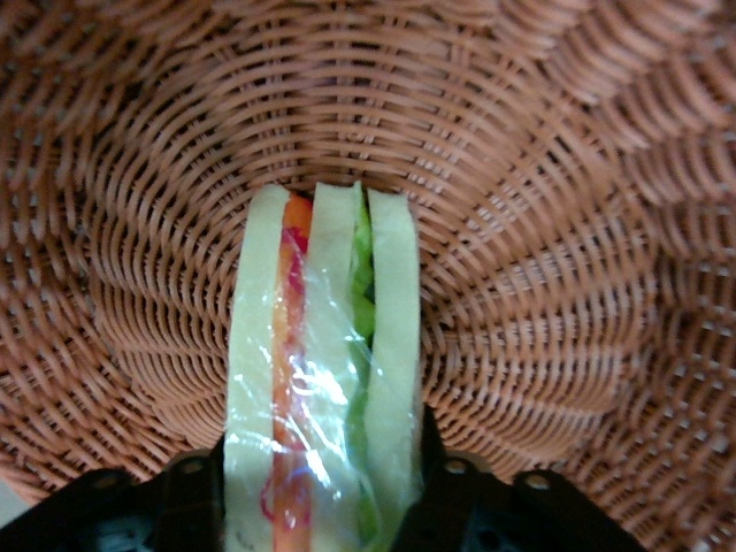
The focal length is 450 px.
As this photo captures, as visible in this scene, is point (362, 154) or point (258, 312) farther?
point (362, 154)

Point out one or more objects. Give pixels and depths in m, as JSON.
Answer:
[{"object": "wrapped sandwich", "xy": [322, 380], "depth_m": 0.108}]

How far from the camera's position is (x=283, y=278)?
0.112m

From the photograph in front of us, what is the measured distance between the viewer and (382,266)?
0.117 meters

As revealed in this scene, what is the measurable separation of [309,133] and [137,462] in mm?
172

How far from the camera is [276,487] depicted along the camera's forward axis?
10.5cm

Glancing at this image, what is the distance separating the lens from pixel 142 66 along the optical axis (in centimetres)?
13.2

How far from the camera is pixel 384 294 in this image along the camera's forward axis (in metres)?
0.116

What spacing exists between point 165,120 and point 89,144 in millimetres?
31

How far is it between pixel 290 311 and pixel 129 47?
9.1 centimetres

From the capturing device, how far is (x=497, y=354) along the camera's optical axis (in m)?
0.163

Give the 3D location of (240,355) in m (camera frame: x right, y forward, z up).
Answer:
(-0.032, 0.108, -0.018)

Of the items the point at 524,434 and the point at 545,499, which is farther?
the point at 524,434

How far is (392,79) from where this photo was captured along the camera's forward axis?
0.126 m

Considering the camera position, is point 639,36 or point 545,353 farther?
point 545,353

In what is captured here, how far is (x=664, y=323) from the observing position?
0.150 m

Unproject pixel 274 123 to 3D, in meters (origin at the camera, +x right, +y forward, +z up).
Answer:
(-0.030, 0.136, 0.048)

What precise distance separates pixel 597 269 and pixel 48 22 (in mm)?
168
